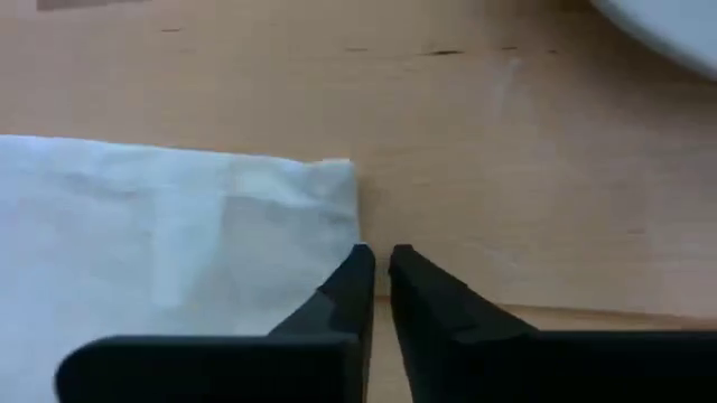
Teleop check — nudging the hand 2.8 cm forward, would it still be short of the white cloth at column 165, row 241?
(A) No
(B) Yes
A

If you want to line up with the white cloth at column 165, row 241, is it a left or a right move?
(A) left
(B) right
A

